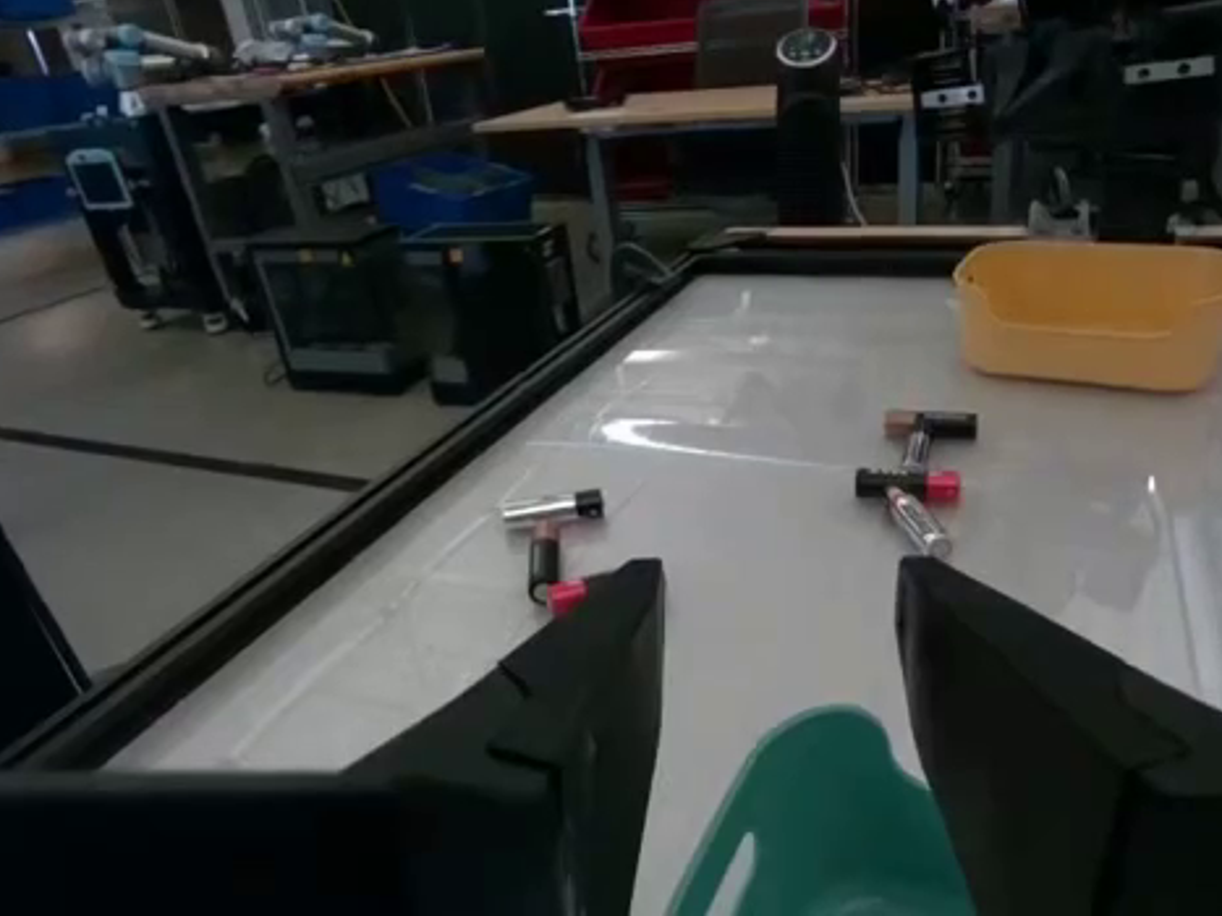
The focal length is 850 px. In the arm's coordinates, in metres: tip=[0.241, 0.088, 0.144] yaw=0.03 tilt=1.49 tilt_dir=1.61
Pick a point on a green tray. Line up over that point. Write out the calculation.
Green tray: at (836, 812)
Going straight down, the gripper lands: below the picture
Offset right in the picture ≈ 0.016 m
Offset up in the picture ≈ 0.073 m
Picture right, in the arm's axes = (cos(yaw), sin(yaw)) = (cos(0.03), sin(0.03)) = (1.000, 0.030)
Picture up, in the arm's axes = (-sin(yaw), cos(yaw)) = (-0.030, 1.000)
Move = offset right × picture right + offset up × picture up = 0.016 × (1.000, 0.030) + 0.073 × (-0.030, 1.000) = (0.014, 0.073) m
Goal = tip + move = (0.241, 0.088) + (0.014, 0.073) = (0.255, 0.161) m
Length of the move = √(0.014² + 0.073²) = 0.074 m
Lined up to begin with (within 0.02 m)? 0.074 ≥ 0.02, so no
